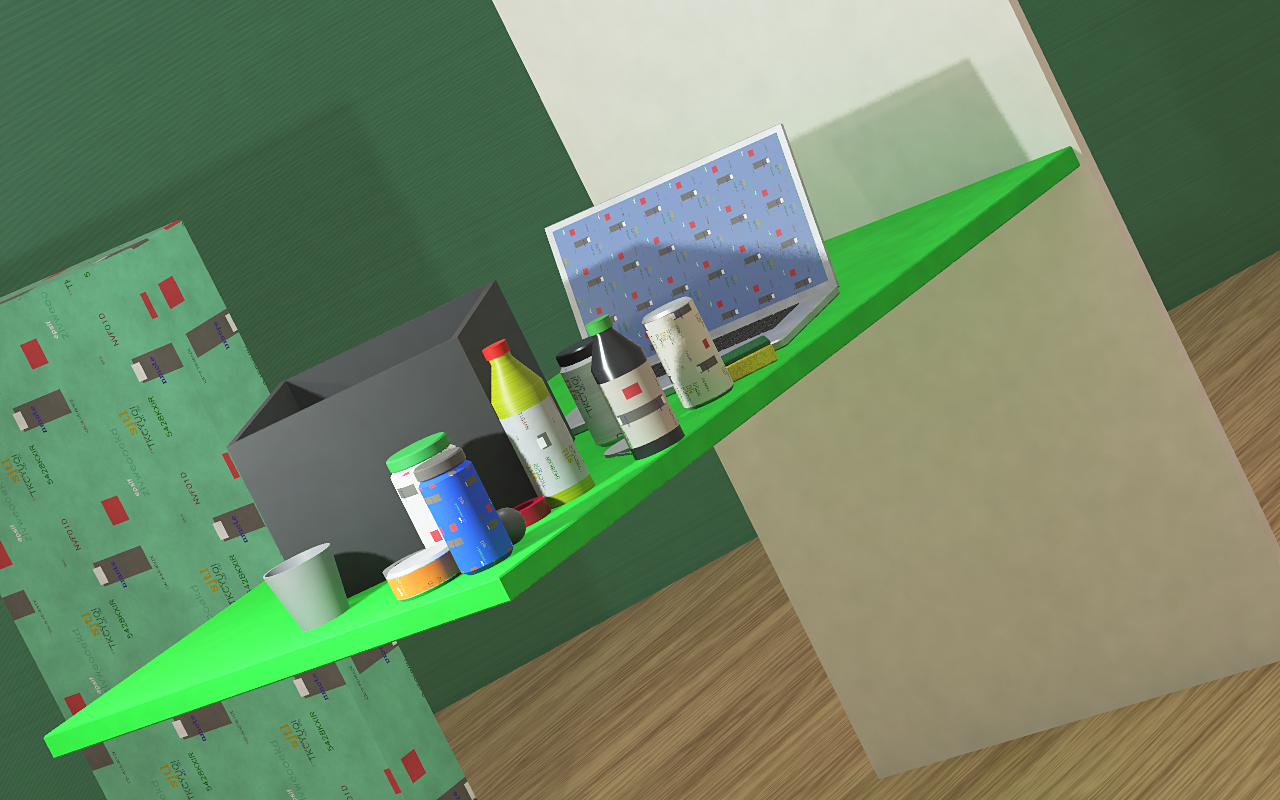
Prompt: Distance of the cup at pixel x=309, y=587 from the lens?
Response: 5.48 metres

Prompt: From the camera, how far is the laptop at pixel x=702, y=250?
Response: 6.13 metres

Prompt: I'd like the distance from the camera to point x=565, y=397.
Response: 6.34 metres

